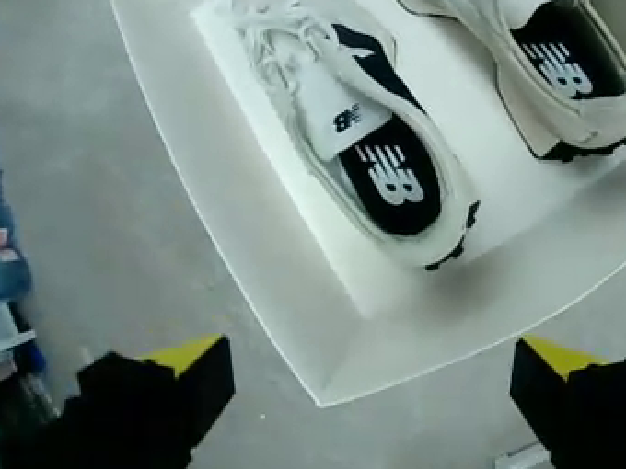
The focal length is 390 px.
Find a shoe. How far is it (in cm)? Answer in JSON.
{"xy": [319, 50], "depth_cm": 25.1}
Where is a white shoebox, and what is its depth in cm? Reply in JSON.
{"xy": [361, 324], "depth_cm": 33.0}
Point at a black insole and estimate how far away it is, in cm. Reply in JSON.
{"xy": [389, 168], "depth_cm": 27.9}
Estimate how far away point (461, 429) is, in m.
1.155
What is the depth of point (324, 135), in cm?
25.0
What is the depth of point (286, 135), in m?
0.340
